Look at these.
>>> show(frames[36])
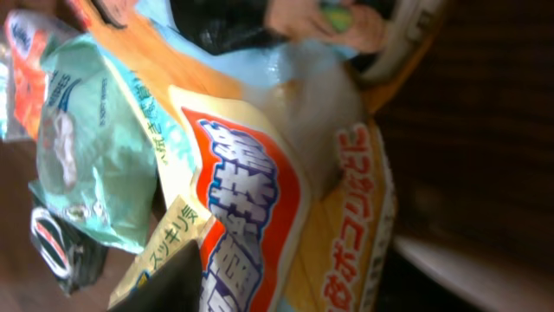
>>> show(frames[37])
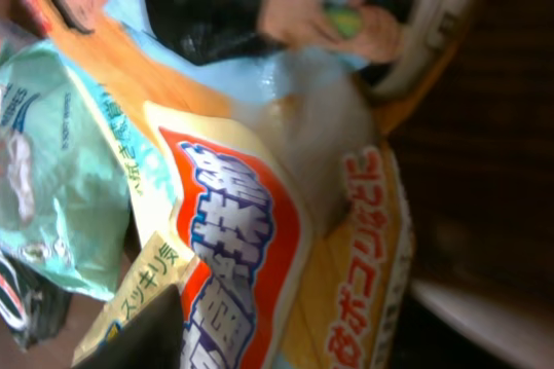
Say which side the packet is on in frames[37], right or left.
left
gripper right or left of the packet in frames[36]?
right
